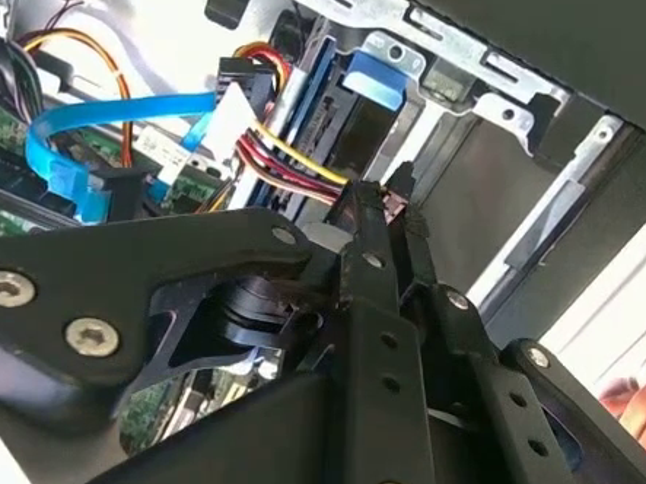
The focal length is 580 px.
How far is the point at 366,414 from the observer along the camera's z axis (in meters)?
0.073

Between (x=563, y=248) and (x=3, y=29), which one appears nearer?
(x=563, y=248)

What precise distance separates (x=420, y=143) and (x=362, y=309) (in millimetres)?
88

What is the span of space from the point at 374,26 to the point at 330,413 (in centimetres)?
10.8

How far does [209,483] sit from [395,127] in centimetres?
12.8

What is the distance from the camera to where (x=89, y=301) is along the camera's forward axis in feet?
0.244

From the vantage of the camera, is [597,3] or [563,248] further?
[563,248]

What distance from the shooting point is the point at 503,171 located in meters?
0.239

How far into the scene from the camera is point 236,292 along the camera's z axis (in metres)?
0.108

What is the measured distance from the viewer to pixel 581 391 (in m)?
0.110

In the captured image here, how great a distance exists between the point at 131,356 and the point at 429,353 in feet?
0.208

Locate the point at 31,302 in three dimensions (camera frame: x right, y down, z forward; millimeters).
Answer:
(-35, 7, 70)

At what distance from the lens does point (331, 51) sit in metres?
0.167

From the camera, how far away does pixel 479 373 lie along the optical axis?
0.314ft

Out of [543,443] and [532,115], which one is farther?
[532,115]

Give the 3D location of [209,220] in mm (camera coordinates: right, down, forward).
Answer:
(-20, -4, 106)

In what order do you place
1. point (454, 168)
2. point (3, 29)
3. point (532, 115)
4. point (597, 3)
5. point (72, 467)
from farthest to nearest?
point (454, 168), point (3, 29), point (532, 115), point (597, 3), point (72, 467)

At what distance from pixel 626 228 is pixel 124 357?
0.141 m

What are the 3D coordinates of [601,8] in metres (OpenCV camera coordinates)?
(0.064, -0.054, 0.131)

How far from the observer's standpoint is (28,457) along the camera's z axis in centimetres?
6.3

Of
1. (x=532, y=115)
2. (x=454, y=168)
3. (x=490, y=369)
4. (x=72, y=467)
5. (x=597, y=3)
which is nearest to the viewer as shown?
(x=72, y=467)

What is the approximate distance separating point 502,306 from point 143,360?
0.129 metres

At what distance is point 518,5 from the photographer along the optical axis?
13.2cm
